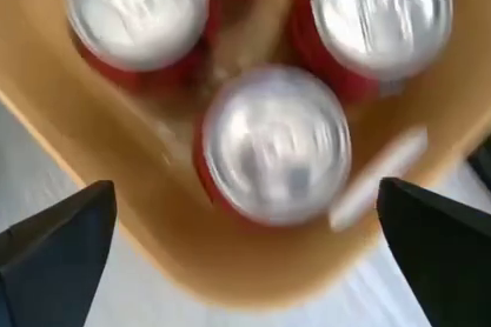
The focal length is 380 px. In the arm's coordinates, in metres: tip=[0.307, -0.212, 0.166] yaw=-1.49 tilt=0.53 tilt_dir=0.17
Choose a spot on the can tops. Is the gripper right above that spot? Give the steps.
Can tops: at (272, 144)
Going straight down, the gripper lands at: (244, 201)
Error right in the picture ≈ 0.012 m
Error up in the picture ≈ 0.022 m
Picture right, in the arm's axes = (cos(yaw), sin(yaw)) = (cos(-1.49), sin(-1.49)) = (0.081, -0.997)
Picture up, in the arm's axes = (-sin(yaw), cos(yaw)) = (0.997, 0.081)
Move = error right × picture right + error up × picture up = 0.012 × (0.081, -0.997) + 0.022 × (0.997, 0.081) = (0.023, -0.010) m
New position = tip + move = (0.307, -0.212) + (0.023, -0.010) = (0.330, -0.222) m
Distance to move = √(0.023² + (-0.010)²) = 0.025 m
Lined up (within 0.02 m)? 0.025 ≥ 0.02, so no
